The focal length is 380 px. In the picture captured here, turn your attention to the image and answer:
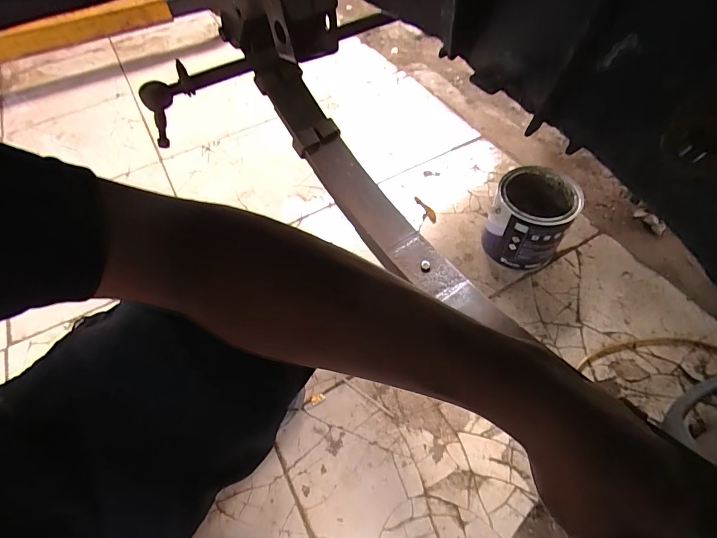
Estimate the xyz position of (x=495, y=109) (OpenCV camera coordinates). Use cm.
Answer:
(37.8, -43.9, 104.8)

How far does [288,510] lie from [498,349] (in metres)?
0.514

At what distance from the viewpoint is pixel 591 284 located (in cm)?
74.7

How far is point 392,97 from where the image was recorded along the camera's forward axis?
1124 mm

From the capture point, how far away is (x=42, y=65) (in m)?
1.127

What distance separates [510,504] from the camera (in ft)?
1.896

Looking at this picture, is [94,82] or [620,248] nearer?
[620,248]

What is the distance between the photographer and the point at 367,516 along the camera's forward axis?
1.873ft

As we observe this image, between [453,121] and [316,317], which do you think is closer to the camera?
[316,317]

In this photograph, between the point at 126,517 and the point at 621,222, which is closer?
the point at 126,517

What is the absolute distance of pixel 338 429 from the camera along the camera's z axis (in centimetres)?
64.3

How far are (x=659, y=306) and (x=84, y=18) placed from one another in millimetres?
1507

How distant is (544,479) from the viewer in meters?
0.216

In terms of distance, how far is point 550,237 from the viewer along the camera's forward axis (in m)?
0.687

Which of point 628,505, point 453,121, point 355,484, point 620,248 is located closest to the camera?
point 628,505

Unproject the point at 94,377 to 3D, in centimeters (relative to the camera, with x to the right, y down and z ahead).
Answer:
(-20.9, 8.6, 30.2)

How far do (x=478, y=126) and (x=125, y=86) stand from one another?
104.2 centimetres

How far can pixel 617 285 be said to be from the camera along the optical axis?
2.419 ft

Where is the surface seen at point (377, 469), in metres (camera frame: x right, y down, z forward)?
(0.030, 0.319, 0.606)

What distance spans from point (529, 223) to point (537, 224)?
0.012 meters

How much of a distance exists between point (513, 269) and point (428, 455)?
0.402 m

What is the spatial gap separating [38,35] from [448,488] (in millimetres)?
1424

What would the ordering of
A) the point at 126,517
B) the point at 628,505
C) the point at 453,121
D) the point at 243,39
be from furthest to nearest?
the point at 453,121, the point at 243,39, the point at 126,517, the point at 628,505
